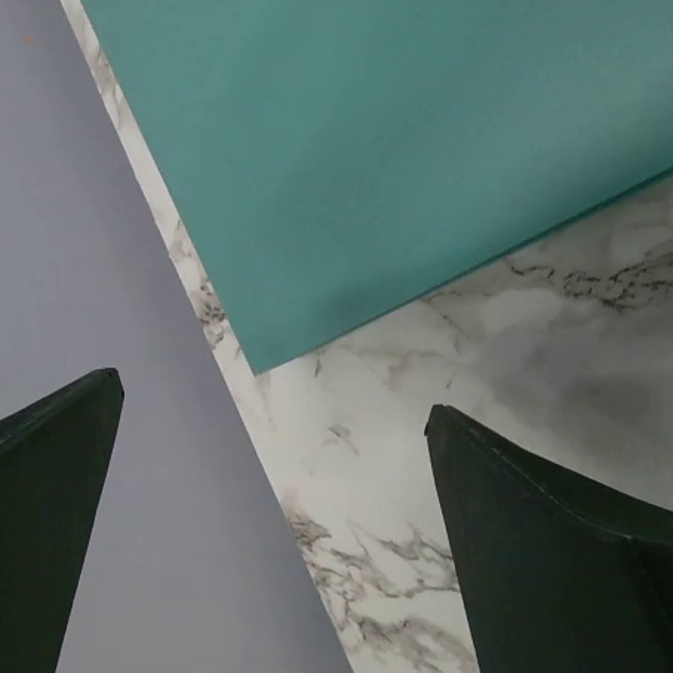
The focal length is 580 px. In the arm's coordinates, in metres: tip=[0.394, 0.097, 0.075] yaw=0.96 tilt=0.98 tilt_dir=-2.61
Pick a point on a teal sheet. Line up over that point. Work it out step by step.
Teal sheet: at (360, 141)
Where the gripper would land: (417, 350)
Offset right in the image ≈ -0.020 m
Offset up in the image ≈ 0.060 m
Image right, in the arm's axes = (cos(yaw), sin(yaw)) = (cos(0.96), sin(0.96)) = (0.574, 0.819)
Image up, in the arm's axes = (-sin(yaw), cos(yaw)) = (-0.819, 0.574)
Move = offset right * image right + offset up * image up = -0.020 * (0.574, 0.819) + 0.060 * (-0.819, 0.574) = (-0.061, 0.018) m
New position = tip + move = (0.394, 0.097) + (-0.061, 0.018) = (0.333, 0.115) m
Distance to move = sqrt((-0.061)^2 + 0.018^2) = 0.064 m
Lined up before moving (within 0.02 m)? 0.064 >= 0.02, so no
